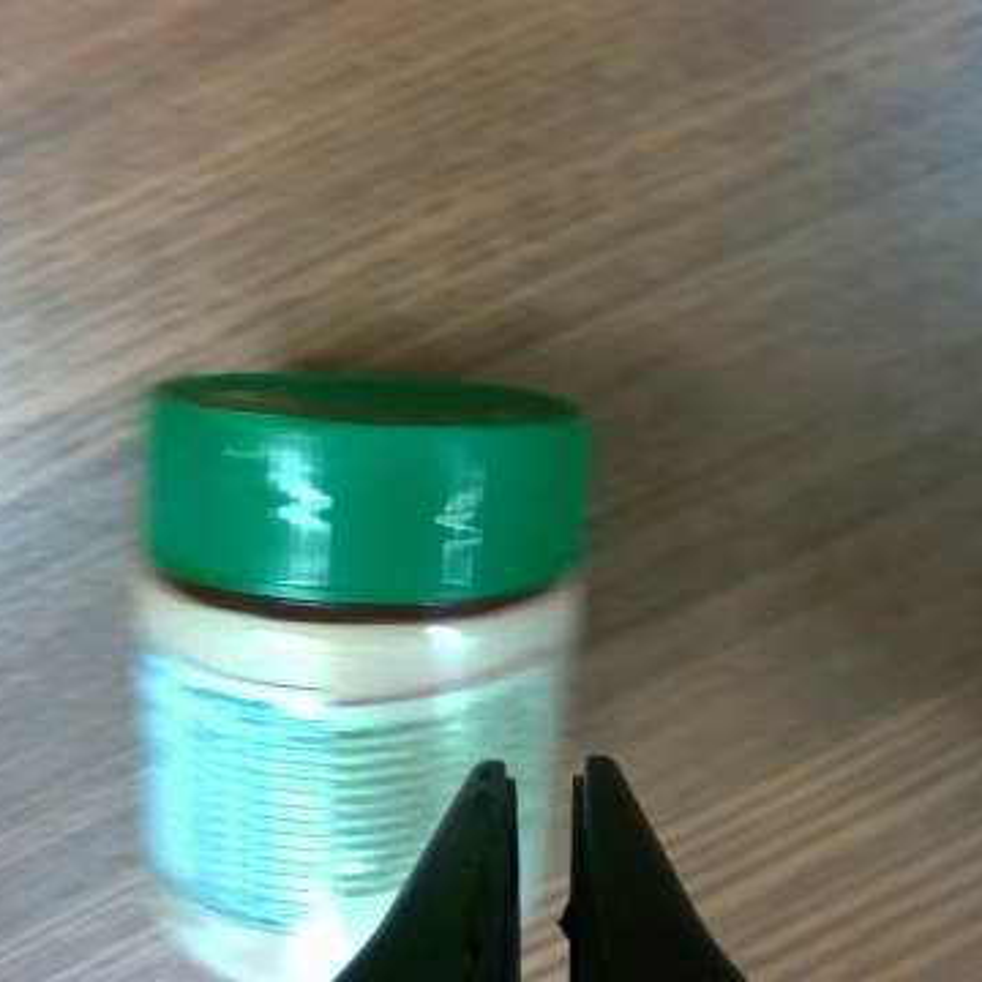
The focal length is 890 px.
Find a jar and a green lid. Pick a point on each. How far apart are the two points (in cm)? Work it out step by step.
Jar: at (358, 596), depth ≈ 12.1 cm
Green lid: at (350, 489), depth ≈ 11.9 cm
Offset in the image plane ≈ 1.5 cm
Depth offset = 12.1 − 11.9 = 0.2 cm
Total distance = √(offset in the image plane² + depth offset²) = √(1.5² + 0.2²) = 1.5 cm
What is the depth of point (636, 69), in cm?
16.4
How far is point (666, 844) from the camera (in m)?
0.203
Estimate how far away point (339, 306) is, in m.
0.165
